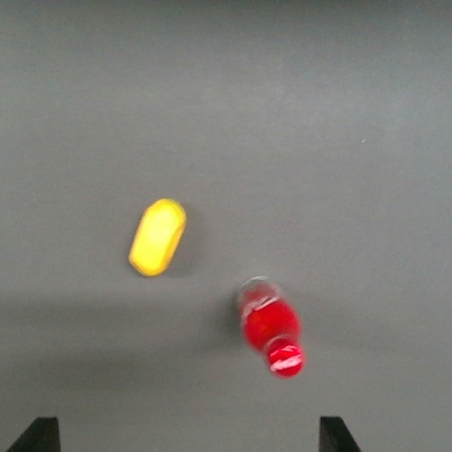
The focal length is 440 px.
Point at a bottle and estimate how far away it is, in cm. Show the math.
Location: (271, 324)
Endpoints: (249, 343), (294, 312)
Size in pixels = √((294 - 249)² + (343 - 312)²) = 55 px
Actual size ≈ 4.9 cm
Distance = focal length · actual size / size in pixels = 440 · 4.9 / 55 = 39.2 cm
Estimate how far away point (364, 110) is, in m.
0.465
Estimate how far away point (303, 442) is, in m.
0.546
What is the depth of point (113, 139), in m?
0.460
